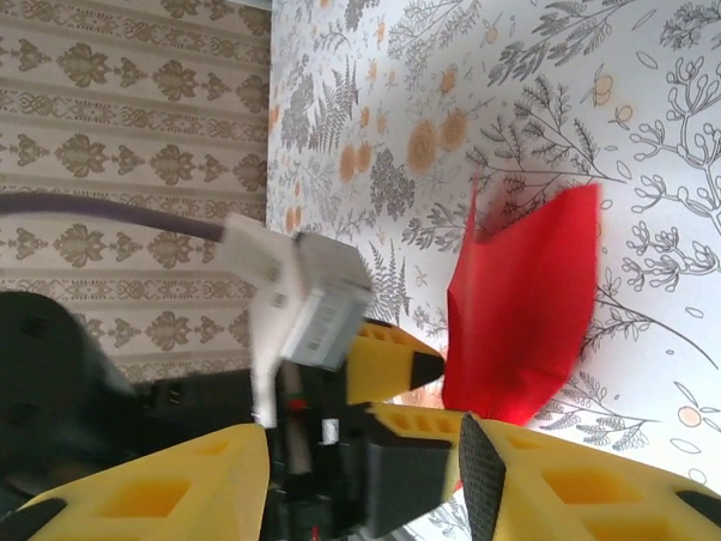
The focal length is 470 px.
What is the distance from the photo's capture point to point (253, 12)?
83.8 centimetres

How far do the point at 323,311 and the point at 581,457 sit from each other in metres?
0.11

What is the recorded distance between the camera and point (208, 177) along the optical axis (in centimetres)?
81.9

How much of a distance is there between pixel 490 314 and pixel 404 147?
177 mm

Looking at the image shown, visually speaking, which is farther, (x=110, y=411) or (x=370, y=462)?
(x=370, y=462)

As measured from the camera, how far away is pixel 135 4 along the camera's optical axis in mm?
757

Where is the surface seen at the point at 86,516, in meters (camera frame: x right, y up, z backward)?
(-0.035, -0.031, -0.060)

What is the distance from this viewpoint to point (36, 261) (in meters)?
0.71

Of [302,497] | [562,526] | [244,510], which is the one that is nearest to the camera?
[562,526]

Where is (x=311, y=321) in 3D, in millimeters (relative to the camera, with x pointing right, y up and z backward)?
(-18, -18, -170)

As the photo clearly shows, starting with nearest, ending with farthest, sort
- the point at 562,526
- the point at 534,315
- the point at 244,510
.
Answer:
the point at 562,526 < the point at 244,510 < the point at 534,315

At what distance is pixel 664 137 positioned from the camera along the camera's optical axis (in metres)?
0.19

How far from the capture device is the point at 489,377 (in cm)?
27.2

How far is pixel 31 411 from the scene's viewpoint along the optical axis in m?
0.13

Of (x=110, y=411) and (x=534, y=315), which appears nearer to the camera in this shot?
(x=110, y=411)

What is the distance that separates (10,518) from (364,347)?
193mm

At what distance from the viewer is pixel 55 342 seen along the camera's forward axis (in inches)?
5.43

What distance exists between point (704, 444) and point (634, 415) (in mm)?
29

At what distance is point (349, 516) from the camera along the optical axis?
0.21 meters

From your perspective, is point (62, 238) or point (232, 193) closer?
point (62, 238)

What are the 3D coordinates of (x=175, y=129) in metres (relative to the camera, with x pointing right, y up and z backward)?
(-0.316, 0.240, -0.792)

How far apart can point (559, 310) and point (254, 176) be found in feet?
2.32

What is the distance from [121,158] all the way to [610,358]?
775mm
